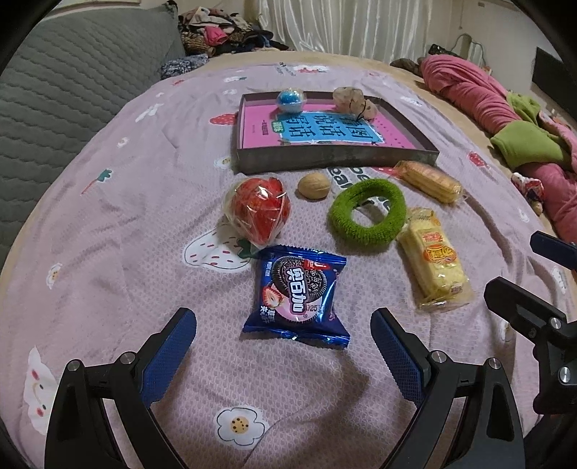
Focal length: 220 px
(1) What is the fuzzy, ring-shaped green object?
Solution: It appears to be a fabric hair tie.
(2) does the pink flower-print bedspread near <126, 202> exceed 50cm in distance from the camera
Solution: no
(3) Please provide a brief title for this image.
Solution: Robot Grippers Above Assorted Items on a Bed
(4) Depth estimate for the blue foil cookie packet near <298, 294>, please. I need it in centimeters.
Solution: approx. 14.4cm
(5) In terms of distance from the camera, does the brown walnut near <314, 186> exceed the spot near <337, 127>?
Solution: no
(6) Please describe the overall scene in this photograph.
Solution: Several small items, including wrapped snacks and a fuzzy ring, are laid out on a bed with a pale pink patterned cover, together with a shallow box. A grey quilted headboard stands on the left, and bundled pink and green fabric lies on the right. Black gripper fingers extend into the view from the lower edge and the right side.
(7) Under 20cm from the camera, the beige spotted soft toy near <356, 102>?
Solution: no
